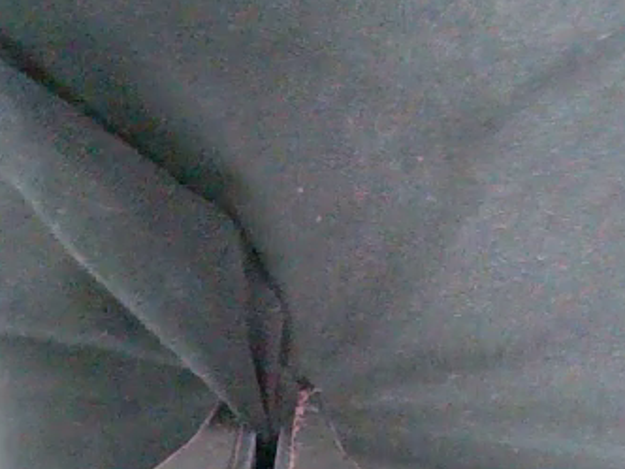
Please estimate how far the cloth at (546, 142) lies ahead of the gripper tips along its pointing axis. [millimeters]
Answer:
34 millimeters
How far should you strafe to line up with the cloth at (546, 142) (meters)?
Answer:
right: 0.05 meters
